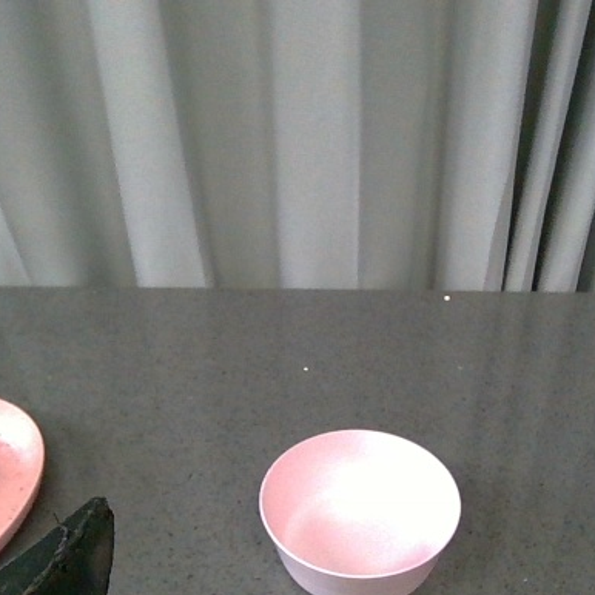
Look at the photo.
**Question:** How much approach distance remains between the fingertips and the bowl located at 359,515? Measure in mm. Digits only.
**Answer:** 243

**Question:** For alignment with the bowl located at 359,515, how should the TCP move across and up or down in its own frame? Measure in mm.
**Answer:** right: 21 / down: 225

